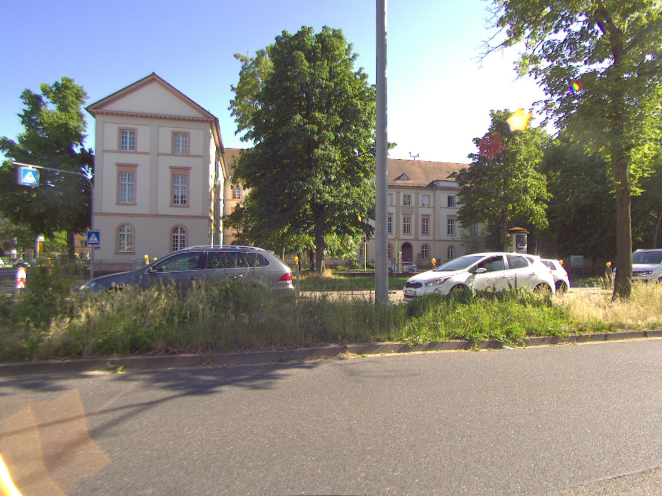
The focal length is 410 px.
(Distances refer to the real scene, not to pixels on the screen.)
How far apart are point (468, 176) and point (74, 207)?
97.4 ft

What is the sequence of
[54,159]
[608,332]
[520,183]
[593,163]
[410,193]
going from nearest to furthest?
[608,332] → [520,183] → [54,159] → [593,163] → [410,193]

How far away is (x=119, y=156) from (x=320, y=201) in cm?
1881

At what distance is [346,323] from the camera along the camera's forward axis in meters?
6.45

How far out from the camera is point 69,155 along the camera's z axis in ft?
112

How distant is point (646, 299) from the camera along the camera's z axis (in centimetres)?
897

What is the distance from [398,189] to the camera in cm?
6343

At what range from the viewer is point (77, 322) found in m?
5.40

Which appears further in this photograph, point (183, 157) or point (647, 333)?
point (183, 157)

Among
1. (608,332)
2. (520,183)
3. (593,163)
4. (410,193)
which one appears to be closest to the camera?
(608,332)

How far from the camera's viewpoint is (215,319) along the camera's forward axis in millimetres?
5979

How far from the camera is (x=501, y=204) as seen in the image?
27.4m

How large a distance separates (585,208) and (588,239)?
4.54 m

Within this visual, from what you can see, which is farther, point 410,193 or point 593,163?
point 410,193

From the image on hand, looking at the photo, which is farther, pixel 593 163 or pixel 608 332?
pixel 593 163

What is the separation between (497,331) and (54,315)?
22.2 ft

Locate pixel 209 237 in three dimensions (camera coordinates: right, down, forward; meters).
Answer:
(-11.01, -0.89, 37.03)

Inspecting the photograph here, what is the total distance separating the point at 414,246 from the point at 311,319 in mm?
58816

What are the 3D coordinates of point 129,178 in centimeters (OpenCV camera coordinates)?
(-1869, -621, 3784)

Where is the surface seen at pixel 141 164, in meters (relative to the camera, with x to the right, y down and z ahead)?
(-15.33, -6.47, 32.99)

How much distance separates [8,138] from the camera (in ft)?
112

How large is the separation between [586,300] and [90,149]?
4306 cm

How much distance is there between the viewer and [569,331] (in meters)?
7.24
